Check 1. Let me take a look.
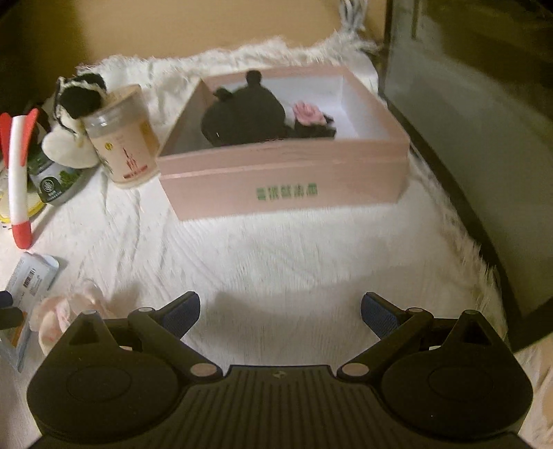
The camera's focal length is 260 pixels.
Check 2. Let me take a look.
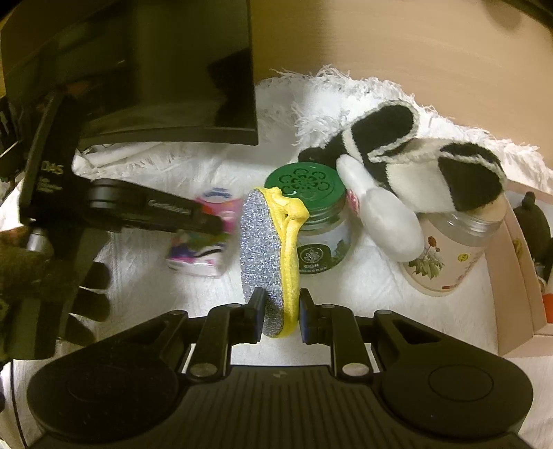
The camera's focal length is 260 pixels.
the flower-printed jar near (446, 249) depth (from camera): 6 inches.
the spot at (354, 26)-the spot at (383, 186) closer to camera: The spot at (383, 186).
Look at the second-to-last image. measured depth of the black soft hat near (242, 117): 9 inches.
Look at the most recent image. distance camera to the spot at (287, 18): 9 inches.
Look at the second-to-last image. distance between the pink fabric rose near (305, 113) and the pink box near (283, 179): 5 inches.
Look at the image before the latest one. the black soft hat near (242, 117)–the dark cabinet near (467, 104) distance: 8 inches.
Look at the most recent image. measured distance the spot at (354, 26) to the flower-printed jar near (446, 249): 11 inches.
